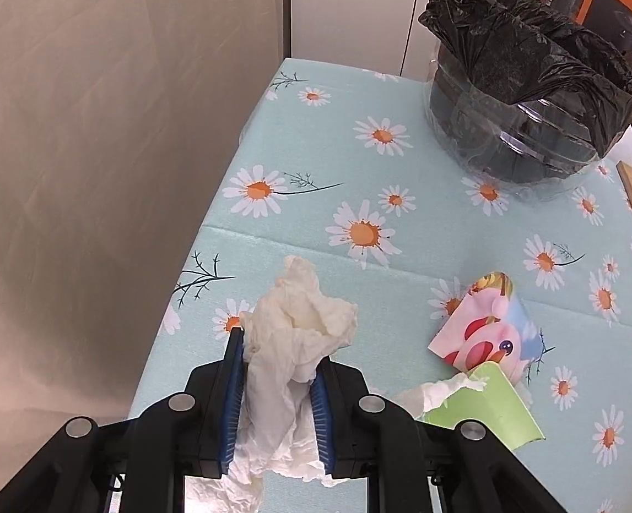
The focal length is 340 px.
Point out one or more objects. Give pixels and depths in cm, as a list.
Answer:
- bin (529, 79): 20.1 cm
- crumpled white tissue (297, 338): 8.9 cm
- pink cartoon wrapper (485, 327): 22.4 cm
- green pack (490, 409): 19.2 cm

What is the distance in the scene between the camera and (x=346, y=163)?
0.333 meters

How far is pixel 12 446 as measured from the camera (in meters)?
0.235

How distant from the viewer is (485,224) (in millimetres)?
312

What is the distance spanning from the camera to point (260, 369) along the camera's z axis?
9.0cm

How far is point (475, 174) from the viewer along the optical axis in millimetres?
336

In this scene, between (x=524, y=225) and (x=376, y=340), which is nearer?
(x=376, y=340)

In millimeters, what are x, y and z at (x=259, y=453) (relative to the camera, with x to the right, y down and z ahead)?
(-16, 61, 92)

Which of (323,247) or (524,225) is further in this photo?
(524,225)

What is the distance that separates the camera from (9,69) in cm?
17.9

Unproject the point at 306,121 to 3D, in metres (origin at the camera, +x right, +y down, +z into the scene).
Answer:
(-0.008, -0.151, 0.361)

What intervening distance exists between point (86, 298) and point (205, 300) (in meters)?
0.271

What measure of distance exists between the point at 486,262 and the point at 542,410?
149 millimetres

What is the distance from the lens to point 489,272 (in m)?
0.287

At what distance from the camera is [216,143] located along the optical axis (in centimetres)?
77.4

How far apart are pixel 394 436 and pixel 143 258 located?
0.587 m

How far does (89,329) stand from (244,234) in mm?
316
